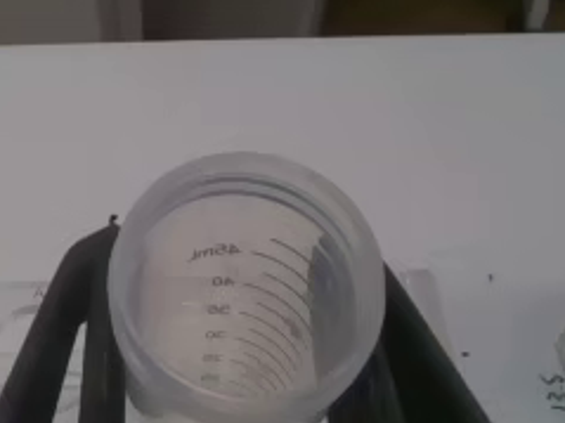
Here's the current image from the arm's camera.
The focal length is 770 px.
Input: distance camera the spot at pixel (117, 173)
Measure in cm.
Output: Looks like 30.3 centimetres.
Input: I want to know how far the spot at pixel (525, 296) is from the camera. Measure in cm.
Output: Looks like 29.1 centimetres.
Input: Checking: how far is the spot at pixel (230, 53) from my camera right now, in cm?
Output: 34.8 centimetres, roughly.
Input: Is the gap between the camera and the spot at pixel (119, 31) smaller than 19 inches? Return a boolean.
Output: false
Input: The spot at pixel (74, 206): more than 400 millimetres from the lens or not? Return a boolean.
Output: false
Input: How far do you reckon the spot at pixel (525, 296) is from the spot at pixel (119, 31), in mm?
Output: About 791 millimetres apart.
